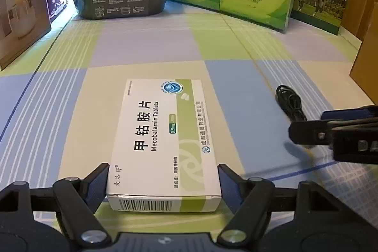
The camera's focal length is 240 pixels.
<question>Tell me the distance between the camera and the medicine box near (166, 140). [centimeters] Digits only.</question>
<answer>15.6</answer>
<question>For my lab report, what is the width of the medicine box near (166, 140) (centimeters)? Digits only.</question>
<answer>6.5</answer>
